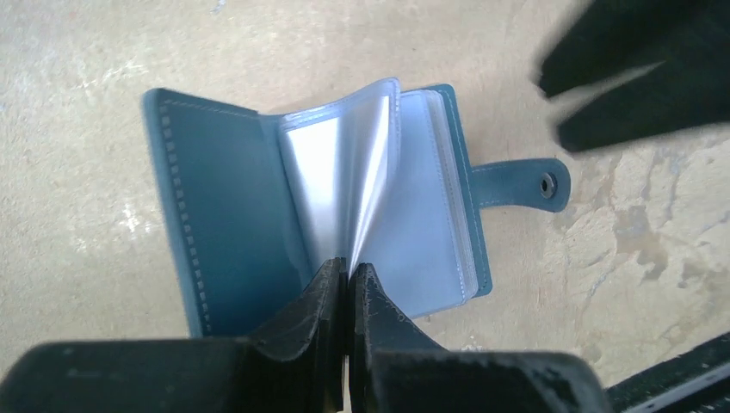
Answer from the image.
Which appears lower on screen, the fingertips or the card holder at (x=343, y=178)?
The fingertips.
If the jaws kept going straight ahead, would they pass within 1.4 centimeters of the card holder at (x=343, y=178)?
No.
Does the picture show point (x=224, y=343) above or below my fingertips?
Below.
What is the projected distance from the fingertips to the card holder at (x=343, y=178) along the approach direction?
2.6 centimeters.
